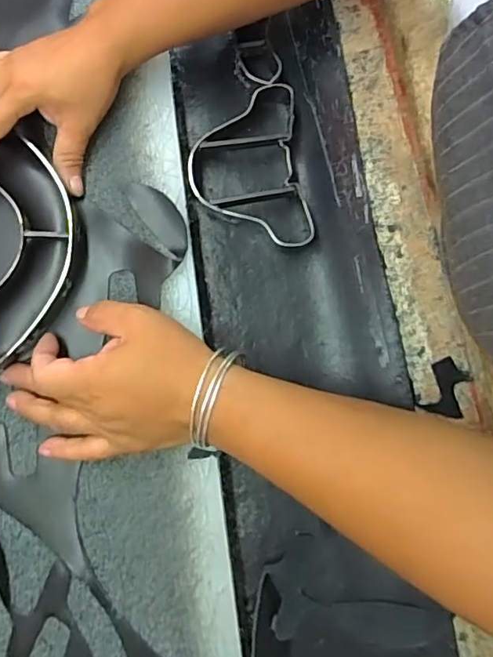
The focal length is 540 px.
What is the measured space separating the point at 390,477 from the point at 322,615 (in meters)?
0.167

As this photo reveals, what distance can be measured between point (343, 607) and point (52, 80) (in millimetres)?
423

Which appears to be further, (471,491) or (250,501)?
(250,501)

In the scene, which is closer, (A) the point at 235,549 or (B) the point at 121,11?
(B) the point at 121,11

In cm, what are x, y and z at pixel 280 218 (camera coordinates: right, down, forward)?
(2.6, -9.4, 44.7)

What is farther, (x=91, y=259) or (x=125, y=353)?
(x=91, y=259)

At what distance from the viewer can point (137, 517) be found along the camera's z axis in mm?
399

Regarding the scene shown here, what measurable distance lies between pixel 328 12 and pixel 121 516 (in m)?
0.423

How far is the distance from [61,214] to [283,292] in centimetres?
18.5

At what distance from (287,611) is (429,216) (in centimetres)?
30.5

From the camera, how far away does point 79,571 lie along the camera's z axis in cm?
39.7

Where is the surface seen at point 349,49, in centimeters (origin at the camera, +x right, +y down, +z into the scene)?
(8.7, -23.8, 43.6)

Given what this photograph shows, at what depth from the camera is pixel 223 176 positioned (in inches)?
17.52

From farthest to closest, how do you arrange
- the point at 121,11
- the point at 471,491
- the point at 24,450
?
1. the point at 24,450
2. the point at 121,11
3. the point at 471,491

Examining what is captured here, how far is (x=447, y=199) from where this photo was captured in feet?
0.947

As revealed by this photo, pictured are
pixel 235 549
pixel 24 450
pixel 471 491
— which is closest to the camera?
pixel 471 491

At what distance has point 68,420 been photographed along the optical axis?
37.2 cm

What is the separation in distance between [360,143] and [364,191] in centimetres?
4.7

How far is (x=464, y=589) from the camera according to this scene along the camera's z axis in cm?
30.9

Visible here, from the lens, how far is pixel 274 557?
434 mm

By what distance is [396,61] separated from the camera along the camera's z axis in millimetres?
427

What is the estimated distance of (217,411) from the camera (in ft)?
1.144

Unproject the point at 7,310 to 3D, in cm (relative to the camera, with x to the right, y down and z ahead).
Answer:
(-18.1, -1.5, 38.9)
